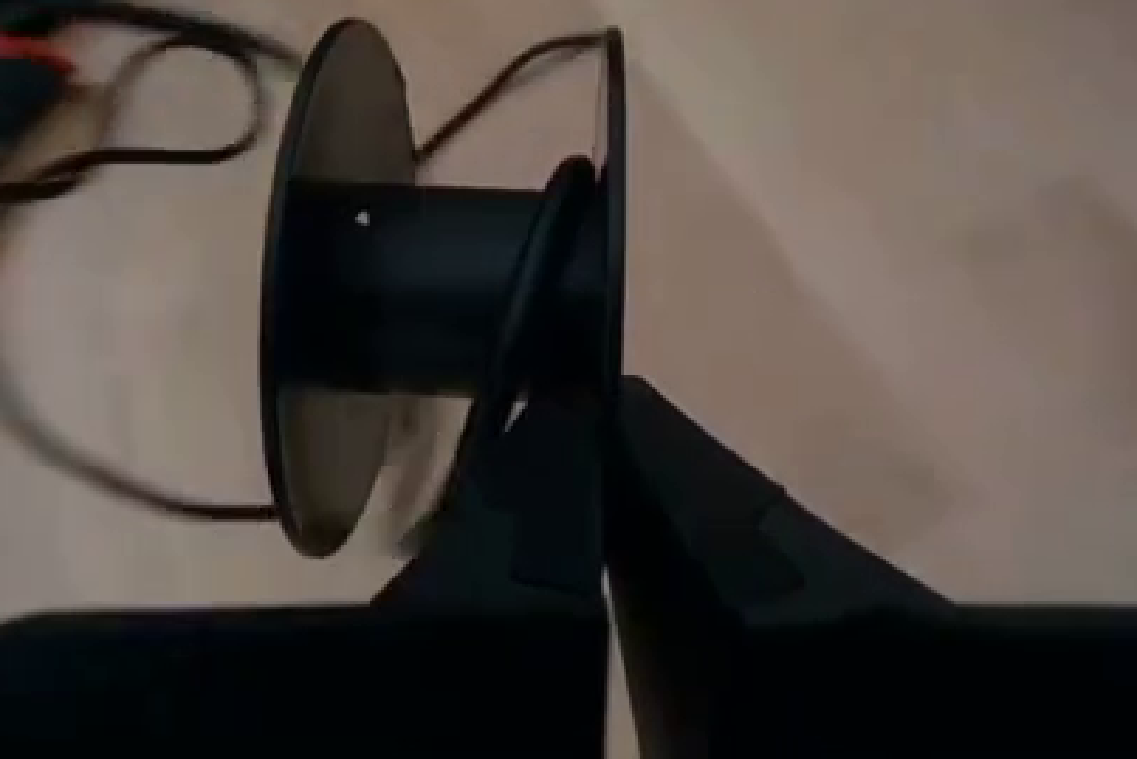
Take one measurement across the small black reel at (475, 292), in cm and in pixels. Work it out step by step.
Real size ~ 4.2 cm
Edges: (264, 285), (623, 297)
Size in pixels = sqrt((623 - 264)**2 + (297 - 285)**2) = 359 px
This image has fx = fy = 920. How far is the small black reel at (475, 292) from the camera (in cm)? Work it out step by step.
Depth = focal length * real size / size in pixels = 920 * 4.2 / 359 = 10.8 cm
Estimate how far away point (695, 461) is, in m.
0.08
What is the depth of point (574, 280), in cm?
11.4
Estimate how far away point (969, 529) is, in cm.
24.8
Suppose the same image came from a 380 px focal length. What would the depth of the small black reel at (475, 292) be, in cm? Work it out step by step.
Depth = focal length * real size / size in pixels = 380 * 4.2 / 359 = 4.4 cm
